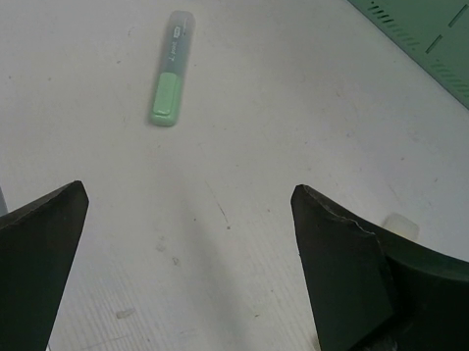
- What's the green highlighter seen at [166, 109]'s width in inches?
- Close to 0.8 in.
